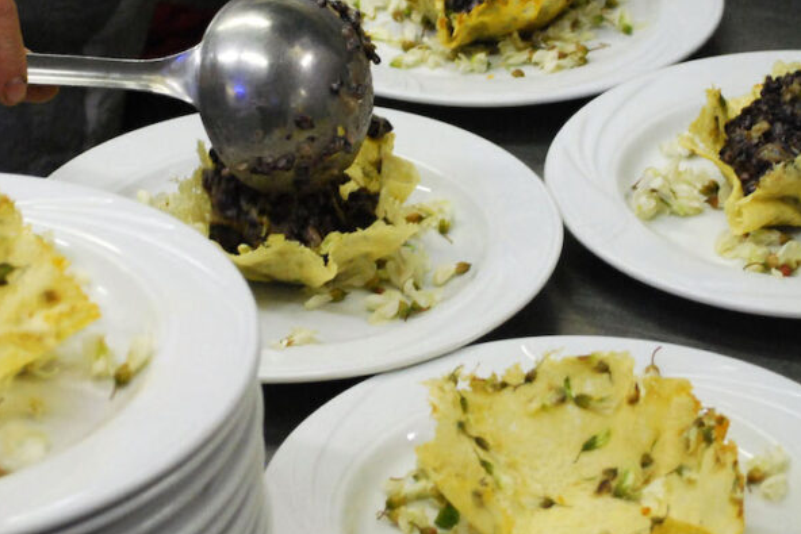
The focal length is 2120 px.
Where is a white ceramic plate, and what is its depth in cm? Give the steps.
Location: (344, 330)
Opposite edges: (57, 177), (552, 272)
Size in pixels = sqrt((552 - 57)**2 + (272 - 177)**2) = 504 px
Real size ~ 27.3 cm
Depth = focal length * real size / size in pixels = 2120 * 27.3 / 504 = 114.8 cm
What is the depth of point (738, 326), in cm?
109.2
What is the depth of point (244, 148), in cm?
112.2
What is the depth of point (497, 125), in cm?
131.1
